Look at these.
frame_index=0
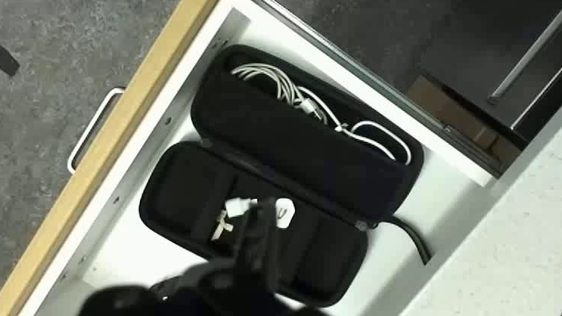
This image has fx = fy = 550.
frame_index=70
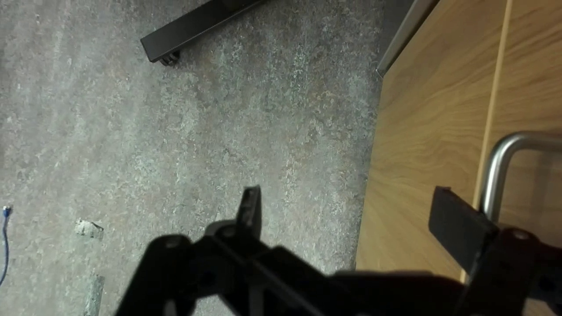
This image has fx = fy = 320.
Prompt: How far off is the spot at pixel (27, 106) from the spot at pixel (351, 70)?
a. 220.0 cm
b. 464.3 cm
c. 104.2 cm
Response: c. 104.2 cm

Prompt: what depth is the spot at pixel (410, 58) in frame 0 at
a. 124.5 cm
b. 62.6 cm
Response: a. 124.5 cm

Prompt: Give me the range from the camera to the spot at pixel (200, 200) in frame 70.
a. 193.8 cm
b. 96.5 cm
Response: b. 96.5 cm

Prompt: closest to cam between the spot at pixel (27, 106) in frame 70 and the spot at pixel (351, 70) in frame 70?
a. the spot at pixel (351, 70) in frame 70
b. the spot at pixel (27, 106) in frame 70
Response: a. the spot at pixel (351, 70) in frame 70

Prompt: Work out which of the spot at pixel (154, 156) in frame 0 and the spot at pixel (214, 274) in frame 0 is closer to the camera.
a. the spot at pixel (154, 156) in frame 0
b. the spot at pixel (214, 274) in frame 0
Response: b. the spot at pixel (214, 274) in frame 0

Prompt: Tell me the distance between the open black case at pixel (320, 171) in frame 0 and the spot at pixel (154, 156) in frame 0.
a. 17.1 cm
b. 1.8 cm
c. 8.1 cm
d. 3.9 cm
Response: a. 17.1 cm

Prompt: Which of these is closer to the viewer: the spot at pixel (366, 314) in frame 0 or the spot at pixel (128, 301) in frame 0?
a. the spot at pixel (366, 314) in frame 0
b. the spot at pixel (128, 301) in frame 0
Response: b. the spot at pixel (128, 301) in frame 0

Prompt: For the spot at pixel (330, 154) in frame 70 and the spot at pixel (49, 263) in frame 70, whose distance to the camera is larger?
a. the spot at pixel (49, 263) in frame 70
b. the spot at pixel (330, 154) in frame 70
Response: a. the spot at pixel (49, 263) in frame 70

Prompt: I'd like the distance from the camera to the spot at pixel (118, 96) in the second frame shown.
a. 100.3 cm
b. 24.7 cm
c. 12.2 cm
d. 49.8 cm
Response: a. 100.3 cm

